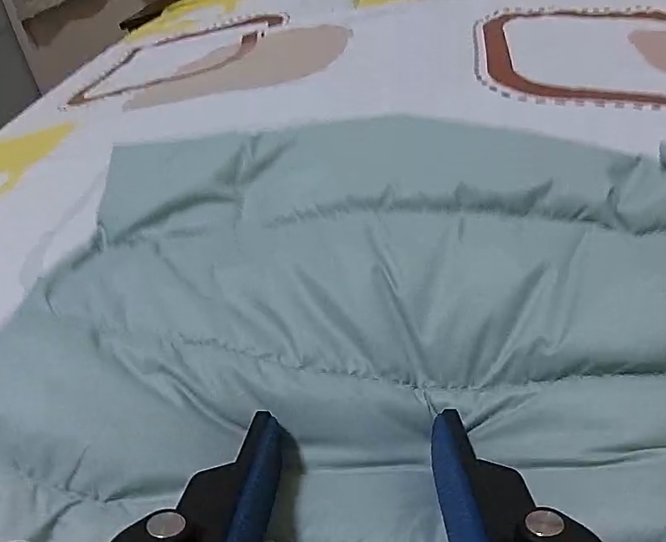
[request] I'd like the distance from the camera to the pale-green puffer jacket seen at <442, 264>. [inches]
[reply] 5.1 inches
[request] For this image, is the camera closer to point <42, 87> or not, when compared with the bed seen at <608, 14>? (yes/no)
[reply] no
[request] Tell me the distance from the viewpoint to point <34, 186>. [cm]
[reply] 34.0 centimetres
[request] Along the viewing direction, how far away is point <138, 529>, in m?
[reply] 0.070 metres
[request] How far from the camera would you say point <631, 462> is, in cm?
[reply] 9.5 centimetres
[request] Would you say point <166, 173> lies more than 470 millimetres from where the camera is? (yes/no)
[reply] no
